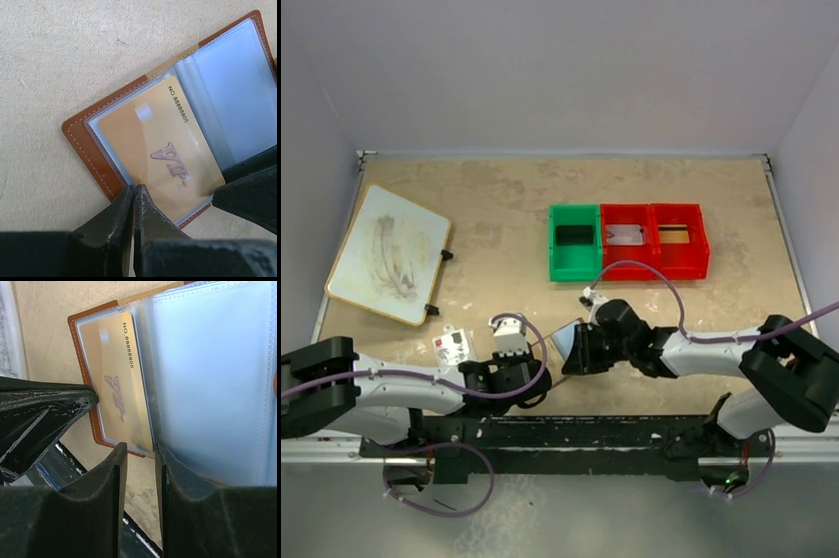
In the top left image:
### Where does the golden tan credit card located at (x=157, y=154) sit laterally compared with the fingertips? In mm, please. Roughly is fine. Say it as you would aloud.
right fourteen millimetres

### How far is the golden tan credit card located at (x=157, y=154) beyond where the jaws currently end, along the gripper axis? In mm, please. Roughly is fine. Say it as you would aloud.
seventeen millimetres

